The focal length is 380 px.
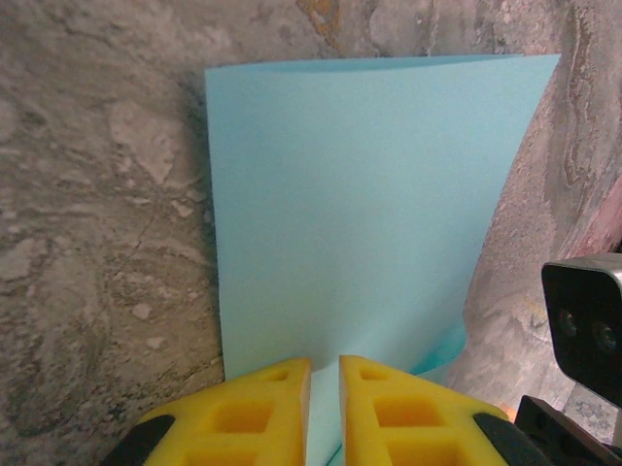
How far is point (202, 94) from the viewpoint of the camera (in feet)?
0.173

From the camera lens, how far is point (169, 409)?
66 mm

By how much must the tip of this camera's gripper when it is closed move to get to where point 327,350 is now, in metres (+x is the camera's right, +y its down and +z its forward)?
(0.001, -0.006, 0.002)

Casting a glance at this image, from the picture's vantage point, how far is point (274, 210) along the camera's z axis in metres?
0.067

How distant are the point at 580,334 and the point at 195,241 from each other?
13.2 centimetres

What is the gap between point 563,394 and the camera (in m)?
0.493

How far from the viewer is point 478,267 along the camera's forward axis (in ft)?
0.464

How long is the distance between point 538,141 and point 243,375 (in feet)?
0.417

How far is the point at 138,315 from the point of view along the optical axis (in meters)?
0.058

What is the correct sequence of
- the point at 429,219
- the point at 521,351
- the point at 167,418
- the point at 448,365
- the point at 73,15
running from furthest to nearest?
the point at 521,351 > the point at 448,365 > the point at 429,219 > the point at 167,418 > the point at 73,15

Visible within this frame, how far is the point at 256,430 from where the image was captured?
70mm

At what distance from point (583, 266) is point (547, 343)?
0.203 m

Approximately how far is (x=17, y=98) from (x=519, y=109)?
119 mm

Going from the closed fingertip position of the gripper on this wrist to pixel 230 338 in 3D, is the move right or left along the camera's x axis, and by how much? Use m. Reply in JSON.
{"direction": "left", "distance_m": 0.017}

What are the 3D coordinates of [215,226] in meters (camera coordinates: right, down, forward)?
(-0.016, -0.001, 0.062)

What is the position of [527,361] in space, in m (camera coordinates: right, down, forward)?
(0.148, 0.090, 0.265)

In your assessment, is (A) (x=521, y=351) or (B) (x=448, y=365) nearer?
(B) (x=448, y=365)

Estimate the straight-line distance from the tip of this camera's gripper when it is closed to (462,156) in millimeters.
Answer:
67

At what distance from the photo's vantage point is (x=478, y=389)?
0.682 ft

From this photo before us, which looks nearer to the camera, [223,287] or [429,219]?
[223,287]

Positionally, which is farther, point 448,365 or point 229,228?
point 448,365

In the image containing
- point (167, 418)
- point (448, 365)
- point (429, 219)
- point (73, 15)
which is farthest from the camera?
point (448, 365)

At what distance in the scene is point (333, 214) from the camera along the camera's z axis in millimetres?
77

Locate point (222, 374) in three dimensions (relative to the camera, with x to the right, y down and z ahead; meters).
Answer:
(-0.019, 0.028, 0.075)

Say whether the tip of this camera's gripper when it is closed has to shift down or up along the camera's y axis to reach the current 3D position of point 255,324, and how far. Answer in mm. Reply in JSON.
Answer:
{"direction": "up", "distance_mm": 17}

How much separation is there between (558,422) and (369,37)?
5.74 inches
